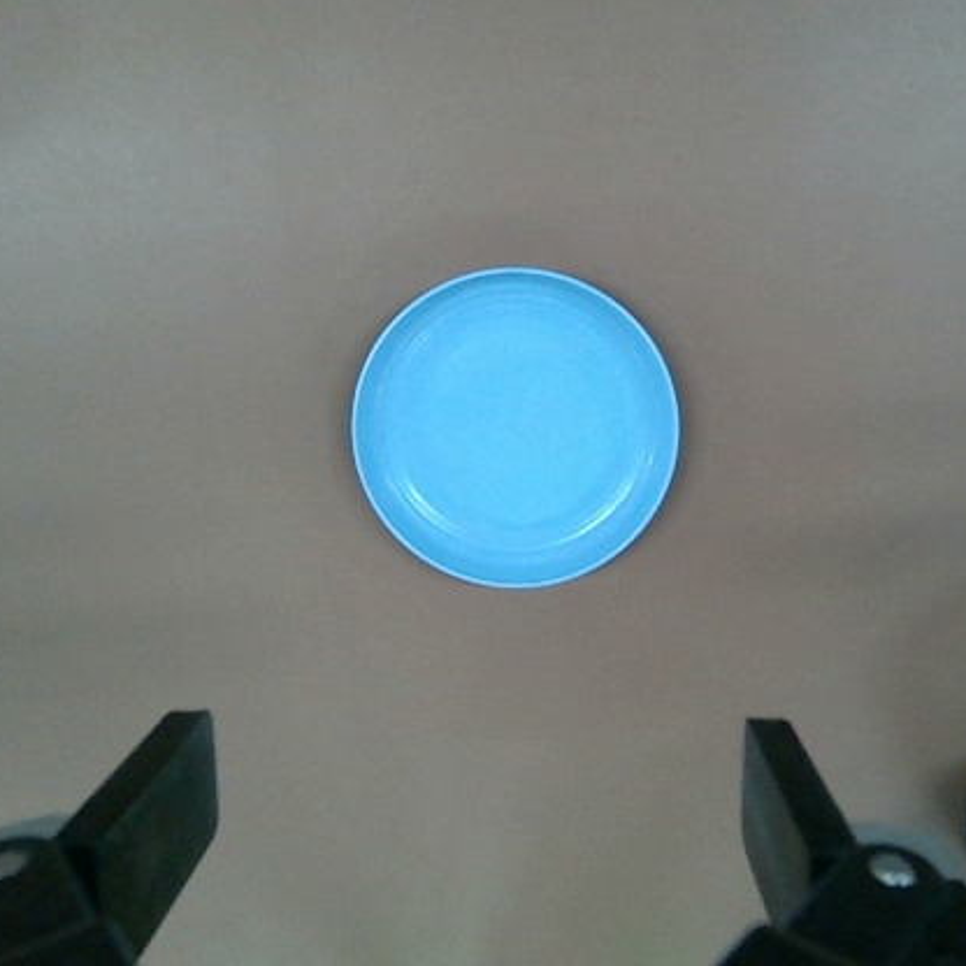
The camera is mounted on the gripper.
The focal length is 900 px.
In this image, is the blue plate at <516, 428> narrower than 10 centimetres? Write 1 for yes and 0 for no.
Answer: 0
